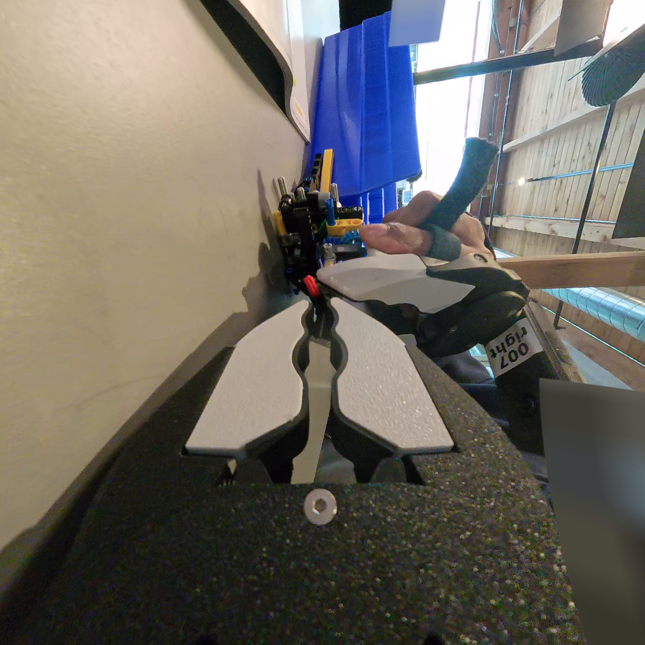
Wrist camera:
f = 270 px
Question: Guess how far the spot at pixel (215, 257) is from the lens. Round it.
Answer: 11 centimeters

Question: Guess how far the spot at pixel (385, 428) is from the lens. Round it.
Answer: 7 centimeters

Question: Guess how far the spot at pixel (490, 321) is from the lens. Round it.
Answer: 19 centimeters

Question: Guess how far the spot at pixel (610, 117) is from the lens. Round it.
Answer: 244 centimeters

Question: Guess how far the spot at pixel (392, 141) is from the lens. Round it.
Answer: 25 centimeters

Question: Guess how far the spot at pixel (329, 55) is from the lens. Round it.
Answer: 34 centimeters

